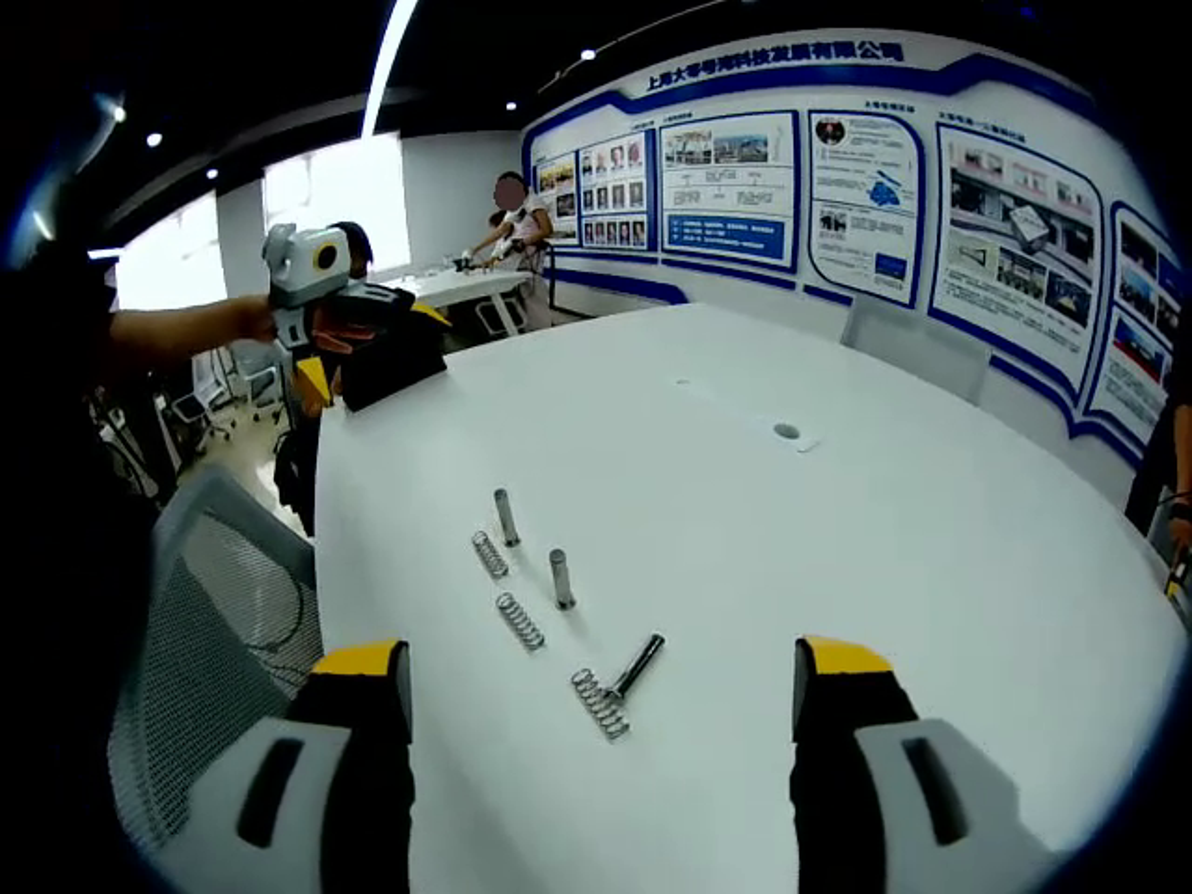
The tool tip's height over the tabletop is 5.5 inches.
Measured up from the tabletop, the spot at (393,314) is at 8.1 inches.
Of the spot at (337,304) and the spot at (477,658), the spot at (477,658) is lower.
